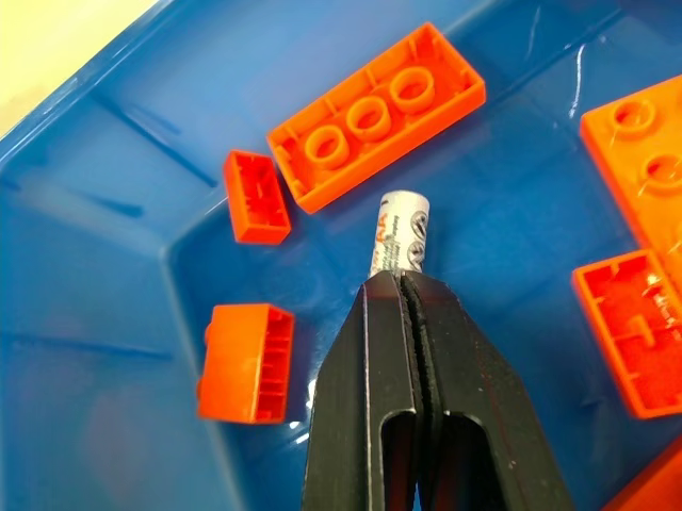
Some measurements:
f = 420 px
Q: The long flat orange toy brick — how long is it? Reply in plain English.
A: At full length, the long flat orange toy brick measures close to 2.5 in.
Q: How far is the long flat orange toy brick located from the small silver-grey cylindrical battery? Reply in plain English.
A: The long flat orange toy brick and the small silver-grey cylindrical battery sit about 1.8 in from each other.
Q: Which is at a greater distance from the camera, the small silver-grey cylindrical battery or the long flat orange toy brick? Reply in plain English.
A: Of the small silver-grey cylindrical battery and the long flat orange toy brick, the one farther from the camera is the long flat orange toy brick.
